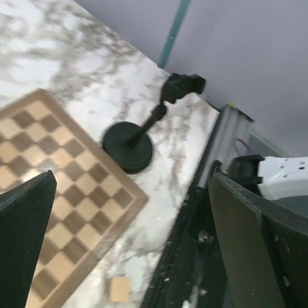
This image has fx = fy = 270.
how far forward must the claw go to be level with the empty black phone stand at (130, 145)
10.2 in
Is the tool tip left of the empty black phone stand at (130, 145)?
no
